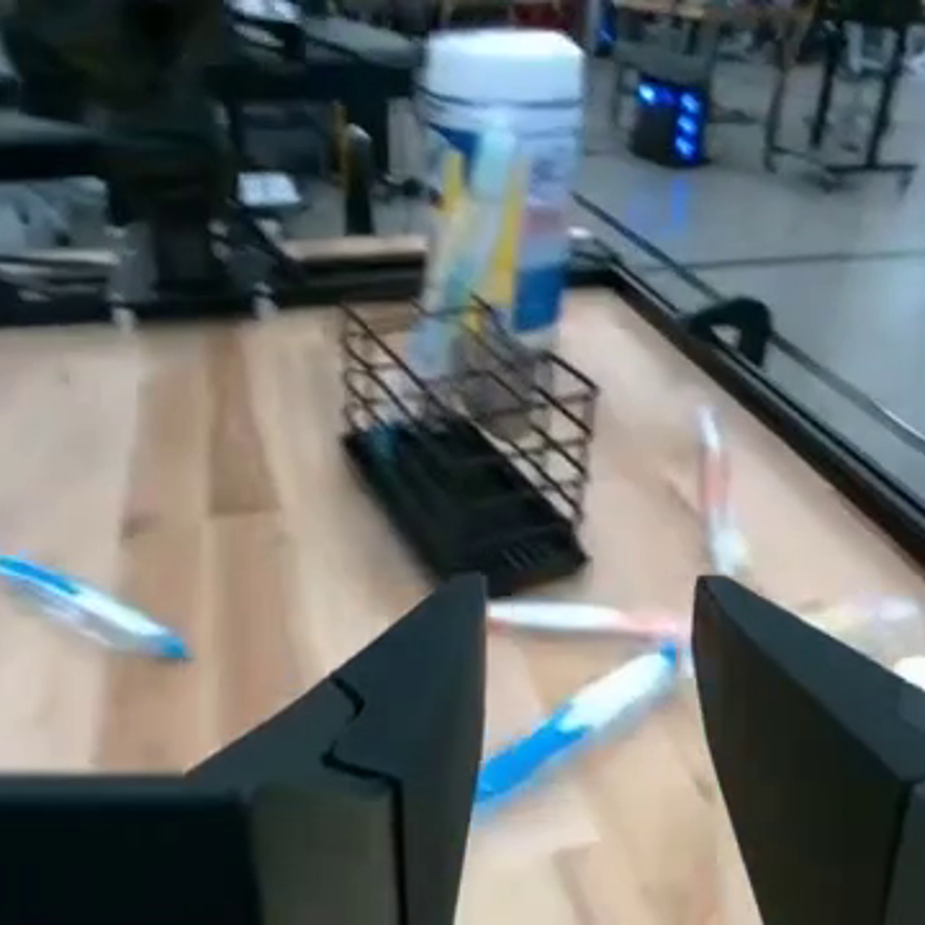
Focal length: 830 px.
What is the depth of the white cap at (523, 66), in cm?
55.9
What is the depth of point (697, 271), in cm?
342.1
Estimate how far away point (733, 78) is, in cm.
527.8
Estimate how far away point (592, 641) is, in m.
0.38
